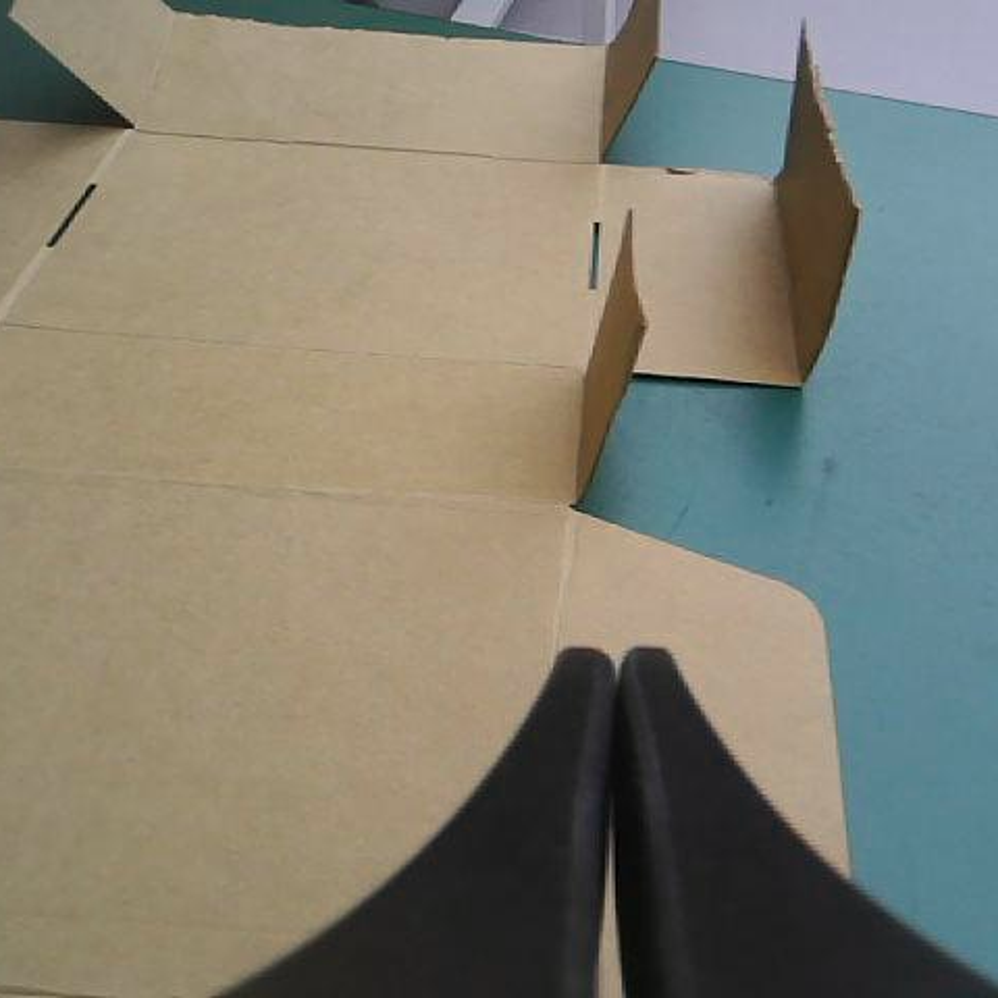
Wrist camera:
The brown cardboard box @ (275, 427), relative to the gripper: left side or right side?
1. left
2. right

1

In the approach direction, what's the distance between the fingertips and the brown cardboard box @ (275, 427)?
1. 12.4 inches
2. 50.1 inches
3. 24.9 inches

1

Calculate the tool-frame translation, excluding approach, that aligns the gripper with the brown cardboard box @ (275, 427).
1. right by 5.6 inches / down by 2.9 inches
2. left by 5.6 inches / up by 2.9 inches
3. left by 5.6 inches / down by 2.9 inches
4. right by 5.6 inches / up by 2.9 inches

3

